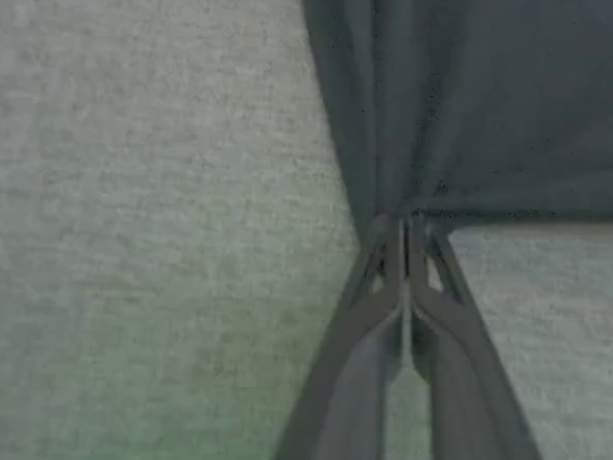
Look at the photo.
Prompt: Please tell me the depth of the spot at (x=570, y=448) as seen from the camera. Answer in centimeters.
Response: about 10.0 cm

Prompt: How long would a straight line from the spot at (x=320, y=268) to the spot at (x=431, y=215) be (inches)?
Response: about 1.1 in

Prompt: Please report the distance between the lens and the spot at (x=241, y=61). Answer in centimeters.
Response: about 12.4 cm

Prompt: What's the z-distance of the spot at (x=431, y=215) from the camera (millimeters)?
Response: about 112 mm

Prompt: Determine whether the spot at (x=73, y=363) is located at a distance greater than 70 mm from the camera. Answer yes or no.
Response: yes

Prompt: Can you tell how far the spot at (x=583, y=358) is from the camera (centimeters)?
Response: about 10.4 cm

